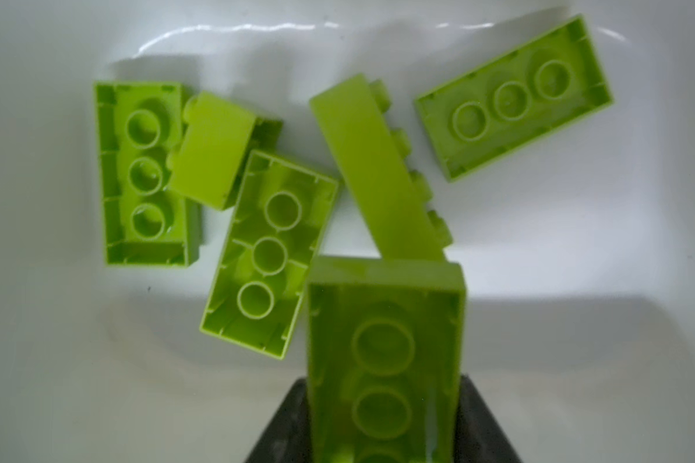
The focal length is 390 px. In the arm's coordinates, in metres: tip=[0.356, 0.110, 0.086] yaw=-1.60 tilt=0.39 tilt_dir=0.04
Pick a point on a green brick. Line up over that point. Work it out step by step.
Green brick: at (538, 87)
Going straight down, the gripper lands at: (378, 406)
Gap right in the picture ≈ 0.055 m
Gap up in the picture ≈ 0.079 m
Picture right, in the arm's axes = (cos(yaw), sin(yaw)) = (cos(-1.60), sin(-1.60)) = (-0.029, -1.000)
Picture up, in the arm's axes = (-sin(yaw), cos(yaw)) = (1.000, -0.029)
Move = gap right × picture right + gap up × picture up = 0.055 × (-0.029, -1.000) + 0.079 × (1.000, -0.029) = (0.077, -0.057) m
New position = tip + move = (0.356, 0.110) + (0.077, -0.057) = (0.433, 0.053) m
Distance to move = √(0.077² + (-0.057)²) = 0.096 m
Lined up before the move (within 0.02 m)? 0.096 ≥ 0.02, so no
